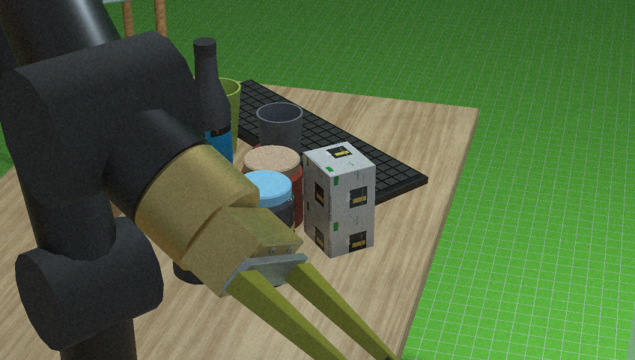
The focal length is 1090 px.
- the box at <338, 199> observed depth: 1.36 m
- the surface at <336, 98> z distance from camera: 1.81 m
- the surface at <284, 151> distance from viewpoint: 1.44 m
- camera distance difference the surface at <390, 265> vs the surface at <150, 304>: 0.36 m
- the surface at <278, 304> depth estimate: 0.64 m
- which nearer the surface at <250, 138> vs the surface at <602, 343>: The surface at <250, 138>
